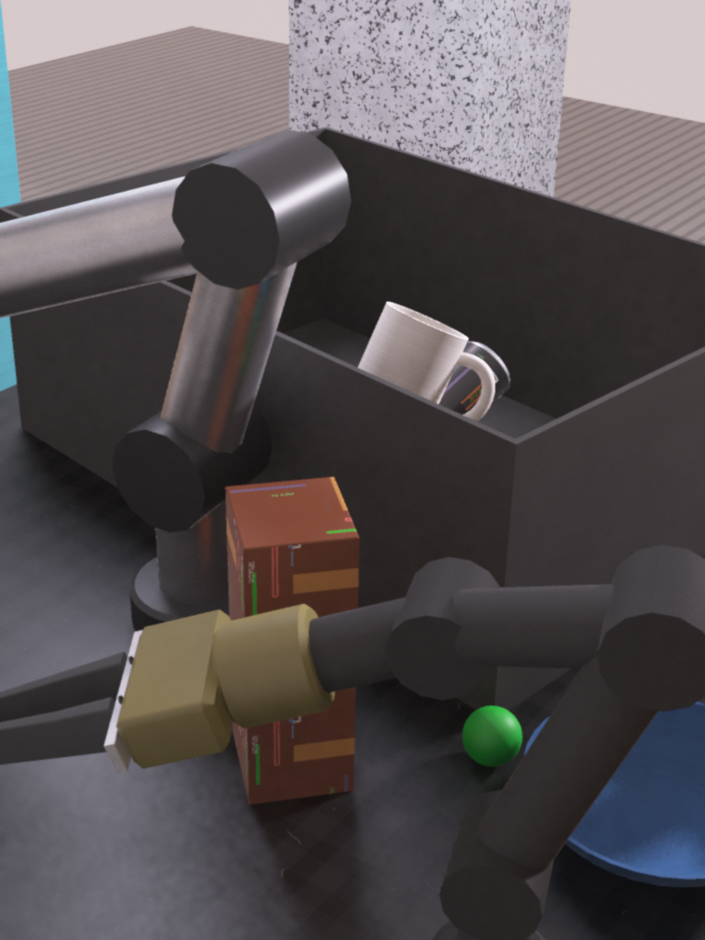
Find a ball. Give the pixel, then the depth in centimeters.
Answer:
(492, 736), 93.2 centimeters

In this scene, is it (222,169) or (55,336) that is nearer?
(222,169)

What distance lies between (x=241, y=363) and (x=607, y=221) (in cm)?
47.3

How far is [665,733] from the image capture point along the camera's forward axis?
95.8cm

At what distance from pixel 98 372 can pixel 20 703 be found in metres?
0.480

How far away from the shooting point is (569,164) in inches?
205.58

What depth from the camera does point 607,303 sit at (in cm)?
130.6

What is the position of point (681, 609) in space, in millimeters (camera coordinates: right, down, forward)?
(142, 60, 612)

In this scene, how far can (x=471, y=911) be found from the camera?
0.719 m

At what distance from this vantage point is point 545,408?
4.610 feet

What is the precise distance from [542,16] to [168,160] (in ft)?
6.908

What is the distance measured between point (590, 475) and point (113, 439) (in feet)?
1.535

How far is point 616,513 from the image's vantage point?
1013 millimetres

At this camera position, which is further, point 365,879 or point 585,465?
point 585,465

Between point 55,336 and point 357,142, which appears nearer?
point 55,336

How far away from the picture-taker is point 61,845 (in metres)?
0.883

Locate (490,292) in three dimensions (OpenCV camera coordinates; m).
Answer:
(0.137, -0.176, 1.407)

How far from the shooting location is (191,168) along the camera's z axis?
4.571 feet
